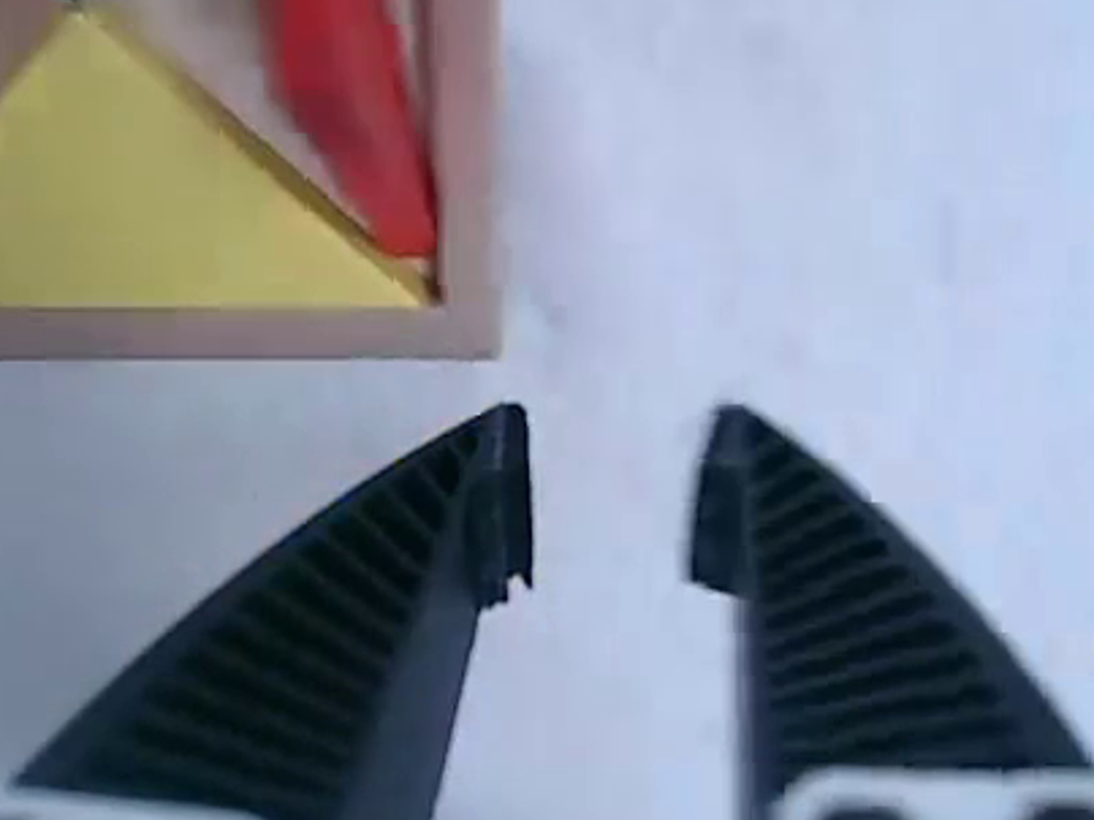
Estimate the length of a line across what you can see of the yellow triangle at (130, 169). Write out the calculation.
True size ≈ 4.4 cm
Endpoints: (130, 306), (131, 35)
Size in pixels = √((131 − 130)² + (306 − 35)²) = 271 px
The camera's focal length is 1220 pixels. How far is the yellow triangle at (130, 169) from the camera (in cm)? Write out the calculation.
Distance from the camera = focal length × true size / size in pixels = 1220 × 4.4 / 271 = 19.8 cm
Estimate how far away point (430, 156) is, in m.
0.191
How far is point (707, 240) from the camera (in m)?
0.196
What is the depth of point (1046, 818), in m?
0.077
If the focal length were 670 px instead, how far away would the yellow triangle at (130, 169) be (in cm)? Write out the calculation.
Distance from the camera = focal length × true size / size in pixels = 670 × 4.4 / 271 = 10.9 cm
